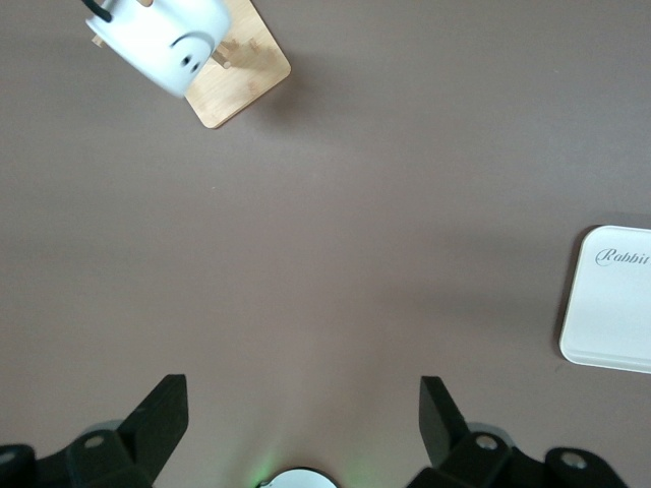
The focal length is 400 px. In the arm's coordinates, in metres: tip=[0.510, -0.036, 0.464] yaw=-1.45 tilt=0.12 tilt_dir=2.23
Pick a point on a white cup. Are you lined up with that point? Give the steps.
White cup: at (168, 38)
Where the gripper would land: (354, 242)
Error right in the picture ≈ -0.135 m
Error up in the picture ≈ 0.212 m
Picture right, in the arm's axes = (cos(yaw), sin(yaw)) = (cos(-1.45), sin(-1.45)) = (0.121, -0.993)
Picture up, in the arm's axes = (-sin(yaw), cos(yaw)) = (0.993, 0.121)
Move = error right * picture right + error up * picture up = -0.135 * (0.121, -0.993) + 0.212 * (0.993, 0.121) = (0.194, 0.160) m
New position = tip + move = (0.510, -0.036) + (0.194, 0.160) = (0.704, 0.124) m
Length of the move = sqrt(0.194^2 + 0.160^2) = 0.251 m
Lined up (within 0.02 m)? 0.251 >= 0.02, so no
